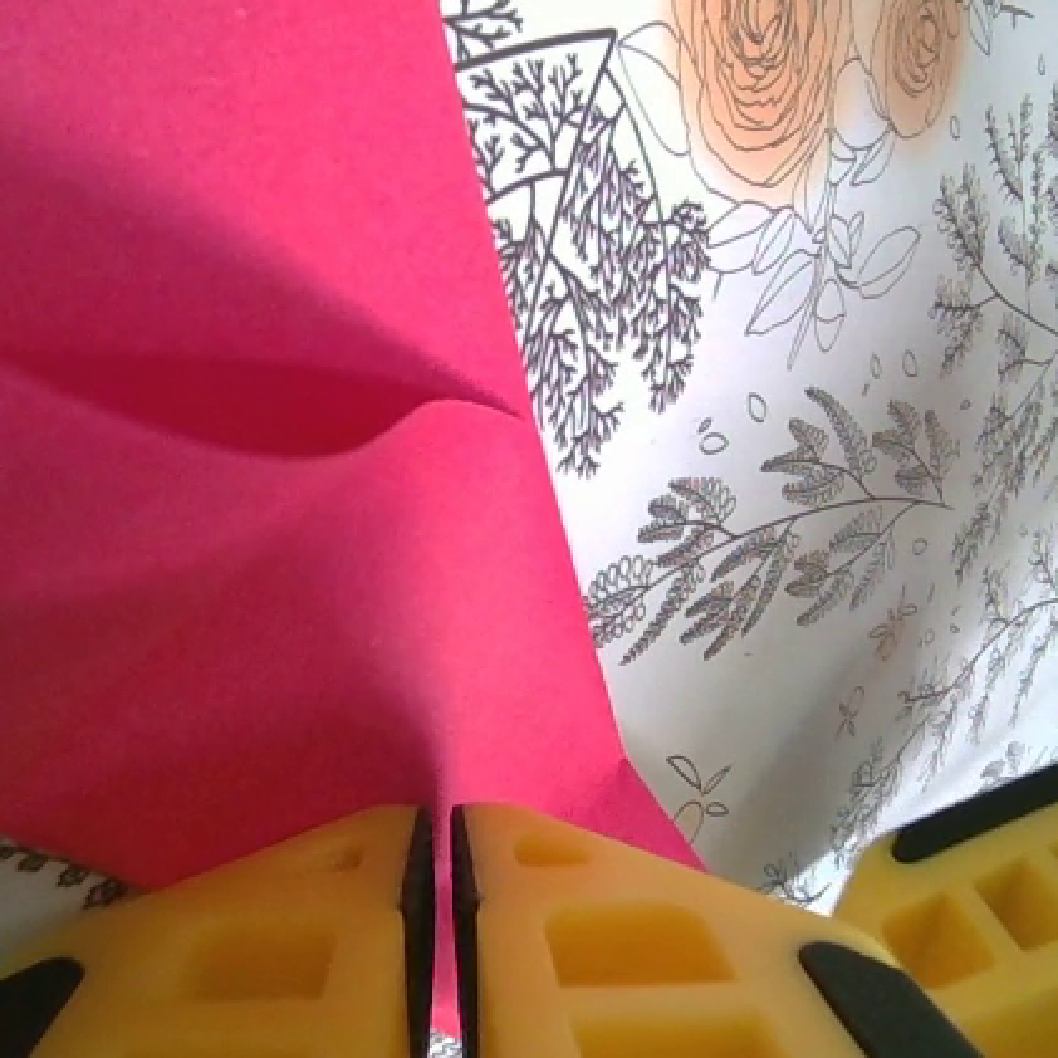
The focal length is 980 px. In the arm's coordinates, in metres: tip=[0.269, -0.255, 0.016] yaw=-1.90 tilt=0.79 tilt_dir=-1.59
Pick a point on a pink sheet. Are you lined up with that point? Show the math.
Pink sheet: at (69, 410)
Where the gripper would land, going straight down: (432, 840)
Offset right in the picture ~ -0.032 m
Offset up in the picture ~ 0.046 m
Picture right, in the arm's axes = (cos(yaw), sin(yaw)) = (cos(-1.90), sin(-1.90)) = (-0.323, -0.946)
Picture up, in the arm's axes = (-sin(yaw), cos(yaw)) = (0.946, -0.323)
Move = offset right * picture right + offset up * picture up = -0.032 * (-0.323, -0.946) + 0.046 * (0.946, -0.323) = (0.054, 0.015) m
New position = tip + move = (0.269, -0.255) + (0.054, 0.015) = (0.323, -0.240) m
Distance to move = sqrt(0.054**2 + 0.015**2) = 0.056 m
Lined up (within 0.02 m)? 0.056 >= 0.02, so no
